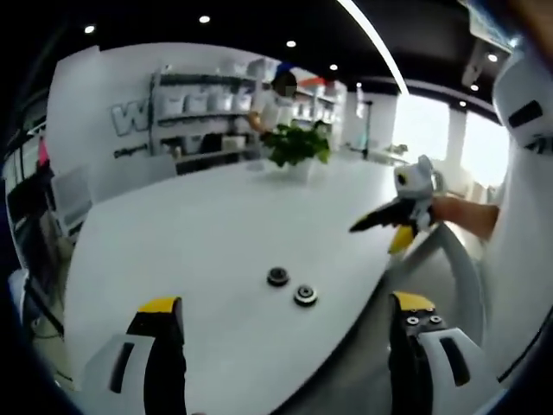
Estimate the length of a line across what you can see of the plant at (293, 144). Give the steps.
True span ≈ 31.5 cm
Endpoints: (268, 147), (327, 141)
Span in the image = √((327 − 268)² + (147 − 141)²) = 59 px
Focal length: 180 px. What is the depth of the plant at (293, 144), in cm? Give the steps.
Depth = focal length × true span / span in the image = 180 × 31.5 / 59 = 96.1 cm
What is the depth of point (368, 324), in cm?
26.3
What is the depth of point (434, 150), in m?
3.360
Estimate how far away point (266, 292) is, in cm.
33.1
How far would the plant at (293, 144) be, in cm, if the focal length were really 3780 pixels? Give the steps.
Depth = focal length × true span / span in the image = 3780 × 31.5 / 59 = 2018.1 cm
